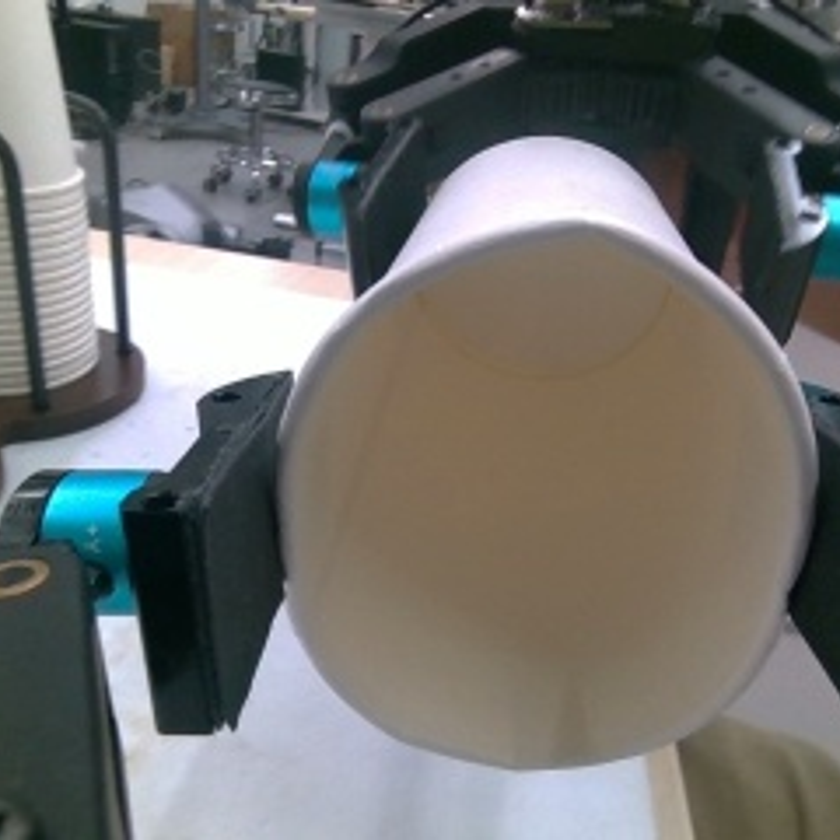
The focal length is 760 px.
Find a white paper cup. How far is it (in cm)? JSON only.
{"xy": [547, 477], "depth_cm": 13.9}
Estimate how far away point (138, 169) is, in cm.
319.8
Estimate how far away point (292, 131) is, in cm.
396.1
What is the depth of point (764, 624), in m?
0.09
